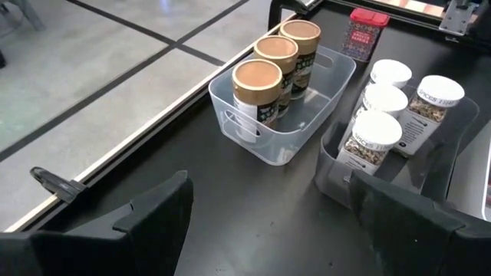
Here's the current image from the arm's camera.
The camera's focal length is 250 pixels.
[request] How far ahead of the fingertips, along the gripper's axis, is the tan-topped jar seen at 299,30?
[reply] ~29.3 centimeters
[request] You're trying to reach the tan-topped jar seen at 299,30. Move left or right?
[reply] right
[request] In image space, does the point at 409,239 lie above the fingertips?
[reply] no
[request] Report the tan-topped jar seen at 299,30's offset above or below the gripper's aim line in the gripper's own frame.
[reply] up 8.3 centimeters
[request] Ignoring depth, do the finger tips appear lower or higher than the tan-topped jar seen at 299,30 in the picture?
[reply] lower
